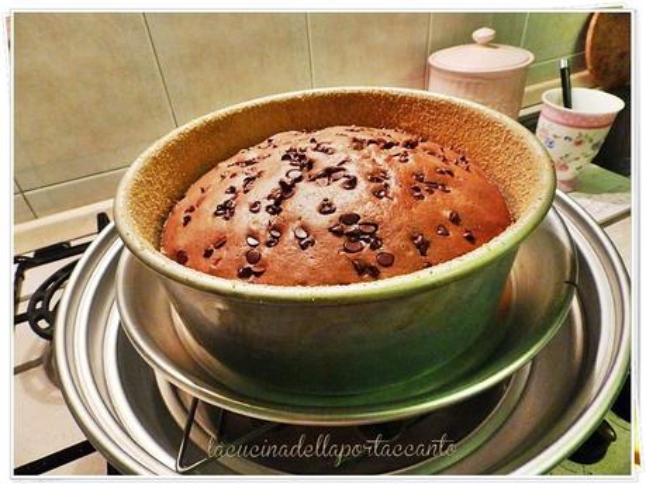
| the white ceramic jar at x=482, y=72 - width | 0.100m. |
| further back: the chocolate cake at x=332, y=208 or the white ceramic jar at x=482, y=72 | The white ceramic jar. |
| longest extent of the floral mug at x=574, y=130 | 0.098m. |
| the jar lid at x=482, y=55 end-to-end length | 0.105m. |
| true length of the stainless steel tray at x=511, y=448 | 0.349m. |
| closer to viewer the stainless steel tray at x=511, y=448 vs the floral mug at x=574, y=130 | The stainless steel tray. |
